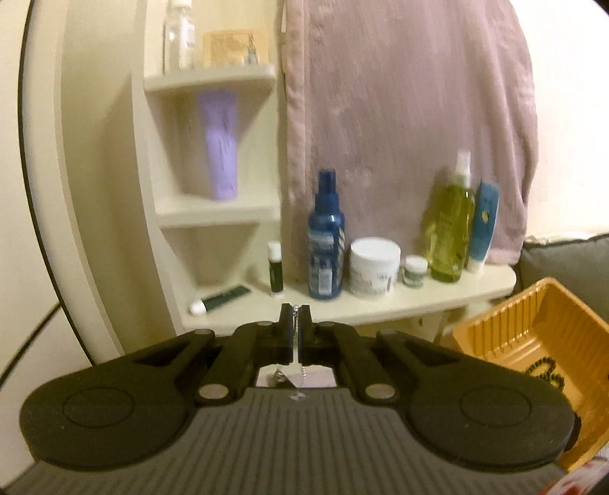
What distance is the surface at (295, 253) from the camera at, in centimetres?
35.2
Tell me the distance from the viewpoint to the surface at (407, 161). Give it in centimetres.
31.9
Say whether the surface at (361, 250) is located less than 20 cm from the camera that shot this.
No.
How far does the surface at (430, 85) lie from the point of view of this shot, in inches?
11.1
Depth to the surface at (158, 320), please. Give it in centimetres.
38.6
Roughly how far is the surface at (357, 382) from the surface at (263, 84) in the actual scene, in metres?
0.264
